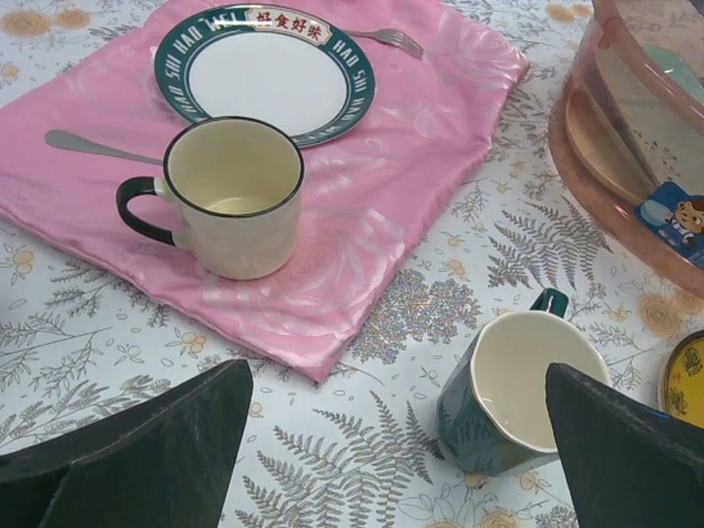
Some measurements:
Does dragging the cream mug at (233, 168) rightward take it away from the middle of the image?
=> No.
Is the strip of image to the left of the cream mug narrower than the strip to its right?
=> Yes.
